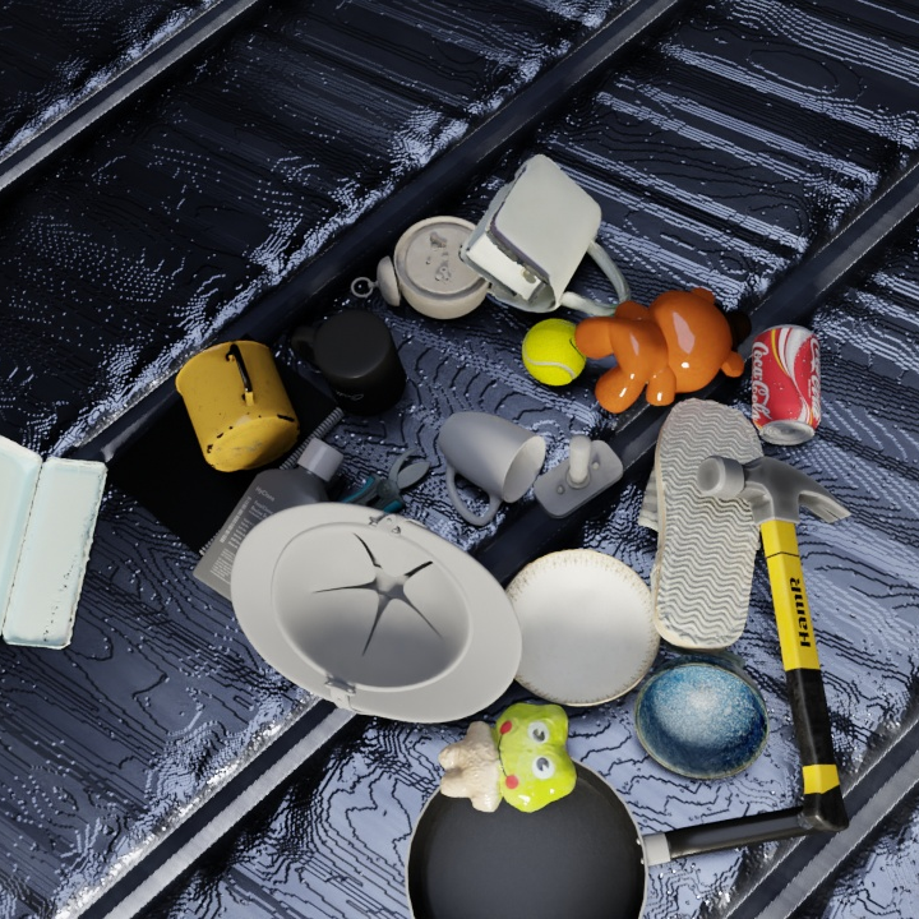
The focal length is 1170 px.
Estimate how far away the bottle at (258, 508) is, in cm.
113.0
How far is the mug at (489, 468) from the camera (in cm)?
114.3
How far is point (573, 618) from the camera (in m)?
1.03
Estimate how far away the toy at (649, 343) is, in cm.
114.8
